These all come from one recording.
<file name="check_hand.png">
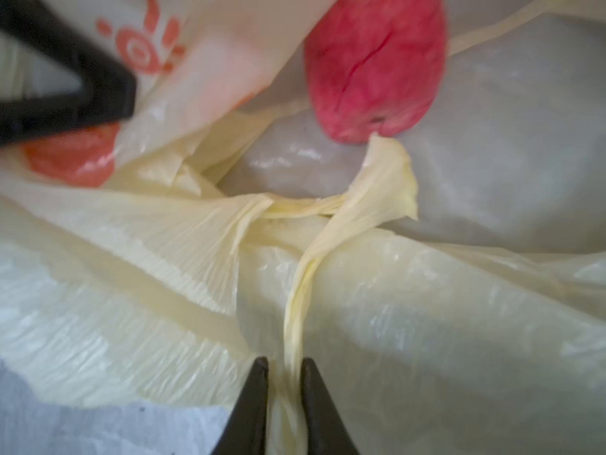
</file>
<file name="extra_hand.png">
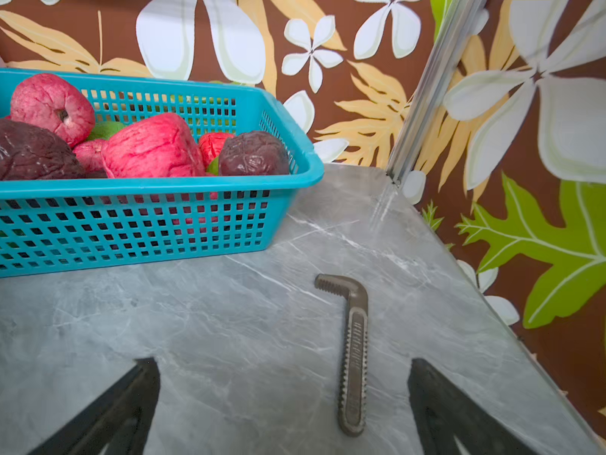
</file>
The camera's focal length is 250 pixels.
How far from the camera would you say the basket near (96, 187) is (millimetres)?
Around 150 millimeters.

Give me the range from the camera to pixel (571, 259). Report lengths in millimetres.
Around 280 millimeters.

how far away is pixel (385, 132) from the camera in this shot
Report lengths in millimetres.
Around 505 millimeters.

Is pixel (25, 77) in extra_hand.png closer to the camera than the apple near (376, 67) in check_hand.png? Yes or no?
No.

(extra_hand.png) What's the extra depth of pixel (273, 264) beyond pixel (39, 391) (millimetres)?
Around 120 millimeters.

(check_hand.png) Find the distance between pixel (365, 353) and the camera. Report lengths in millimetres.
Around 129 millimeters.

